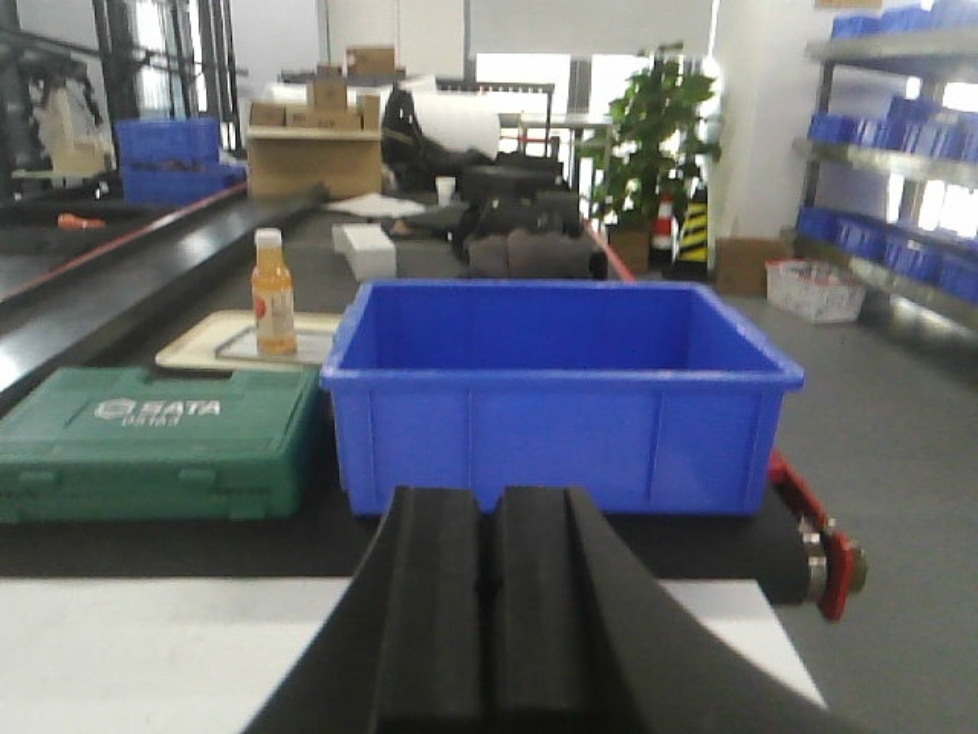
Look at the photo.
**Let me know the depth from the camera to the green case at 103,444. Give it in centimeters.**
79.0 centimeters

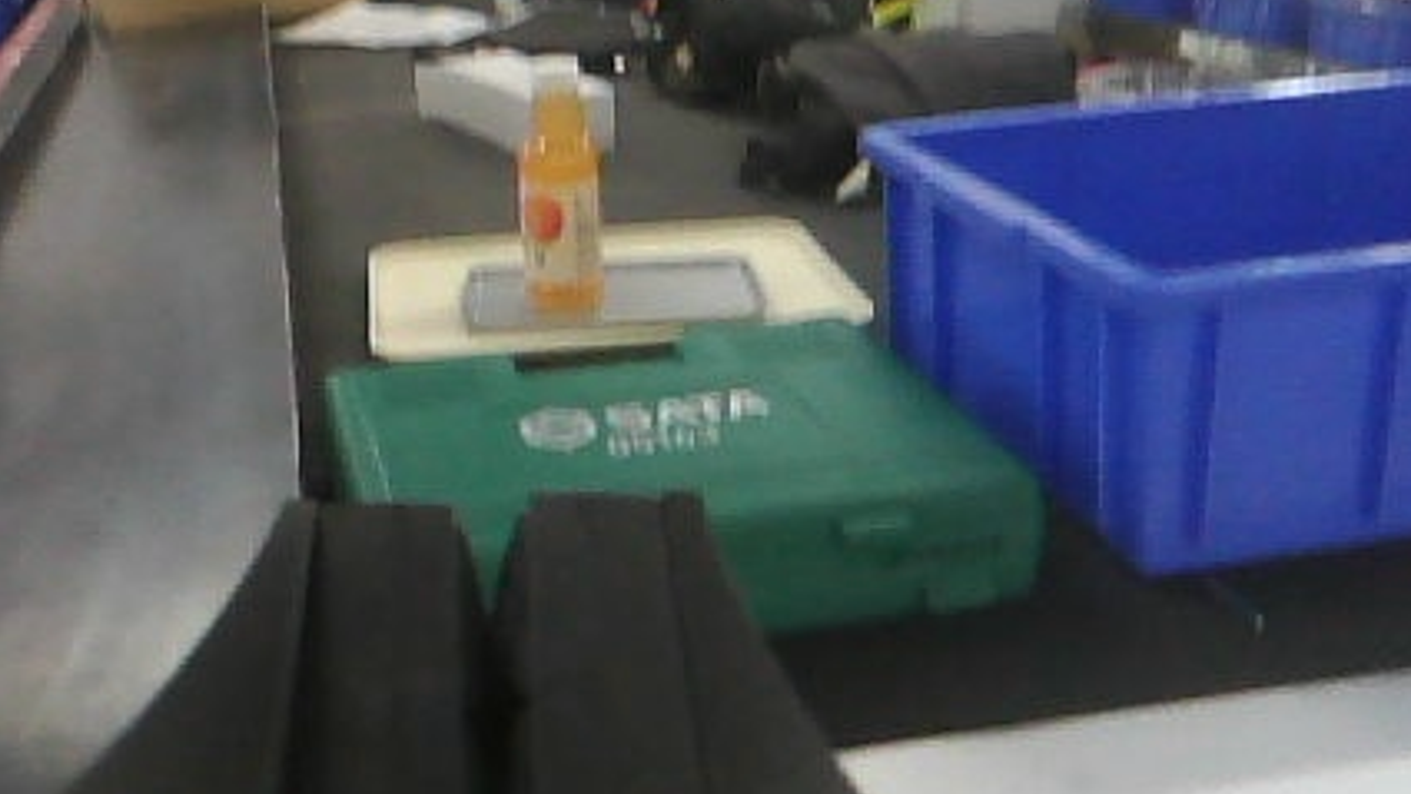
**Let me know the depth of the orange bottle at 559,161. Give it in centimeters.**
123.7 centimeters

